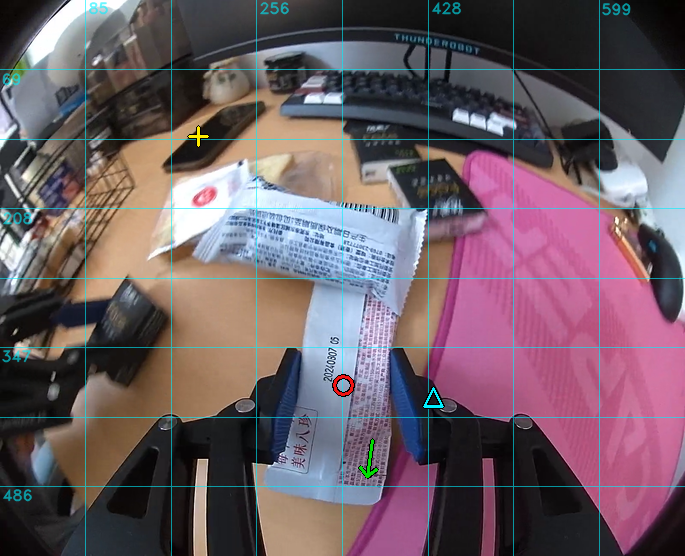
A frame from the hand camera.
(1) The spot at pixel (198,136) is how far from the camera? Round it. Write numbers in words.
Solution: twenty-six centimetres
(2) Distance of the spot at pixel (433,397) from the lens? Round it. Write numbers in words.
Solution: eight centimetres
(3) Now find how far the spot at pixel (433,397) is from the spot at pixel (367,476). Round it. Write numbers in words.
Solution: five centimetres
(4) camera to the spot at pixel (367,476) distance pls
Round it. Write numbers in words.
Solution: nine centimetres
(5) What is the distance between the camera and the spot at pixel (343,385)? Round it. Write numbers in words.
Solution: eleven centimetres
